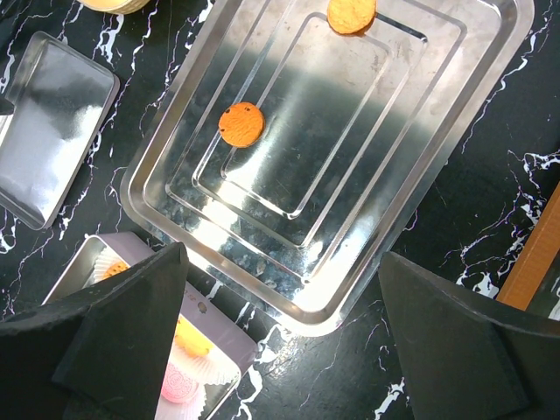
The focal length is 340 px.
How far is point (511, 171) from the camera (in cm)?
28.4
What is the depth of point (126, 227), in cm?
36.2
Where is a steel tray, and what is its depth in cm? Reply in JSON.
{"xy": [350, 184], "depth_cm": 31.1}
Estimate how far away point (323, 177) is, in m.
0.32
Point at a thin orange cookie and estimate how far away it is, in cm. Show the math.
Location: (241, 124)
Opposite edges: (225, 141), (258, 108)
Size in pixels = sqrt((258 - 225)**2 + (141 - 108)**2) = 47 px
Actual size ~ 4.4 cm
Depth = focal length * actual size / size in pixels = 340 * 4.4 / 47 = 31.8 cm
